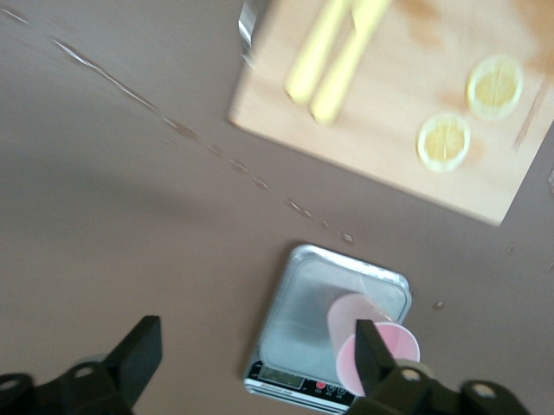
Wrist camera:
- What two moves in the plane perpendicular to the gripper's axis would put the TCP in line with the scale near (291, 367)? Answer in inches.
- Right by 0.9 in and down by 5.6 in.
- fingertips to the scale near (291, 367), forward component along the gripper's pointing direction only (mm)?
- 218 mm.
